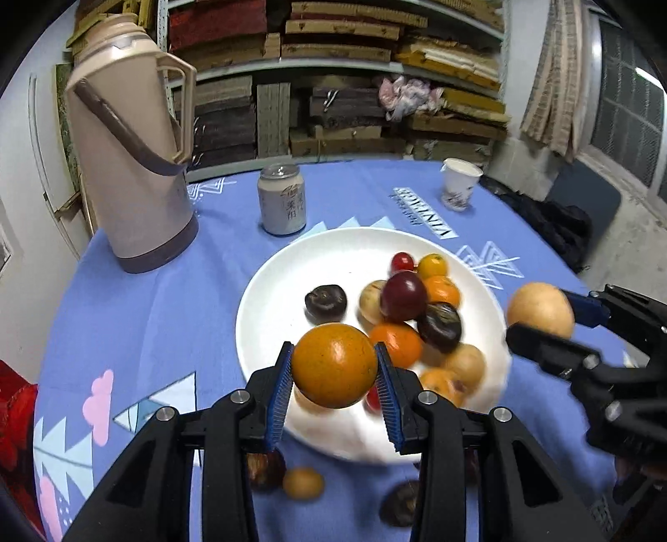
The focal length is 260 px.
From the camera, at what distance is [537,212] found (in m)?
0.895

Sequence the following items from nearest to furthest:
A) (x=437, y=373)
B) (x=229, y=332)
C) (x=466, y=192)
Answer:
1. (x=437, y=373)
2. (x=229, y=332)
3. (x=466, y=192)

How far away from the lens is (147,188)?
0.241 meters

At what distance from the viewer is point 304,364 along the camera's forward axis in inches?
3.79

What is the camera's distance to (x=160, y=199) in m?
0.266

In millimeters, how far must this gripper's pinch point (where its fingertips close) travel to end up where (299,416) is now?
79

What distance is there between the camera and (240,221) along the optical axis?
378 millimetres

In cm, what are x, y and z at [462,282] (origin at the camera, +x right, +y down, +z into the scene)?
(14.8, -0.2, 27.0)

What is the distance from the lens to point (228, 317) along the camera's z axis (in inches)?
10.00

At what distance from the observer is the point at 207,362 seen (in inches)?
8.52

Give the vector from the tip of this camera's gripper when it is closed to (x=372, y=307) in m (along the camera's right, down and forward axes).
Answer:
(0.033, -0.014, 0.092)

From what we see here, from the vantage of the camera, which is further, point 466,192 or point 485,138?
point 485,138

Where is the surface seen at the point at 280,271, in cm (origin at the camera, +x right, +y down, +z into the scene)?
(-5.7, -1.3, 26.6)

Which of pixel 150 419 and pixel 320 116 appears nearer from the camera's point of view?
pixel 150 419

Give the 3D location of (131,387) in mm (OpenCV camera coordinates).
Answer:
(-206, 105, 185)

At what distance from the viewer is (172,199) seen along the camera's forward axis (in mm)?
288

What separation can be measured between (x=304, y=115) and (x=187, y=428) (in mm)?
1543

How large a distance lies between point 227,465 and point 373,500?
158 mm

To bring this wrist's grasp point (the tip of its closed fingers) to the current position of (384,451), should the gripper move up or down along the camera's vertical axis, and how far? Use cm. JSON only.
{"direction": "down", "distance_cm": 8.0}

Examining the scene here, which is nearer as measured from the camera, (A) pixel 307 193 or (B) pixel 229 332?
(B) pixel 229 332

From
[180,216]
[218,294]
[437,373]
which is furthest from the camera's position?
[180,216]

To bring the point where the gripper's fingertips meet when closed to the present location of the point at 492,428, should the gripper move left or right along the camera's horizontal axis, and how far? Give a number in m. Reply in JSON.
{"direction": "right", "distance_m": 0.048}

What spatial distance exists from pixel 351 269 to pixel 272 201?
13.7 cm

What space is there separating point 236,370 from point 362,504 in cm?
15.9

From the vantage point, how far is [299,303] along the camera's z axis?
0.858ft

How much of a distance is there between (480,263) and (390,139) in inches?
45.49

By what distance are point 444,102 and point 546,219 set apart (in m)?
0.788
